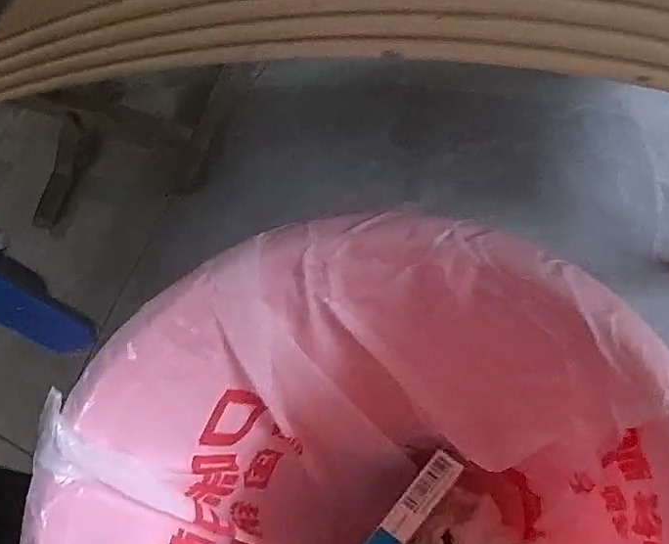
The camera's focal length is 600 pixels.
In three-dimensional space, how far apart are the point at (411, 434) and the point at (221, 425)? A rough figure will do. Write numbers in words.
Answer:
twelve centimetres
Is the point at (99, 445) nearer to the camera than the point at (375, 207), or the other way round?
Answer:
the point at (99, 445)
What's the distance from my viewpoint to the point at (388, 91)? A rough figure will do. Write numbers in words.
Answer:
sixty-eight centimetres
